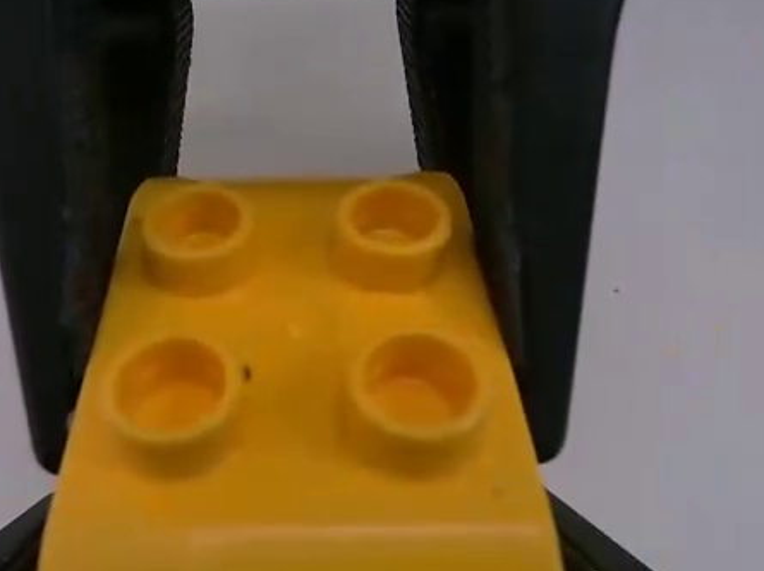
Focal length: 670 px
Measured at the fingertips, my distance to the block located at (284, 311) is 4.4 cm.
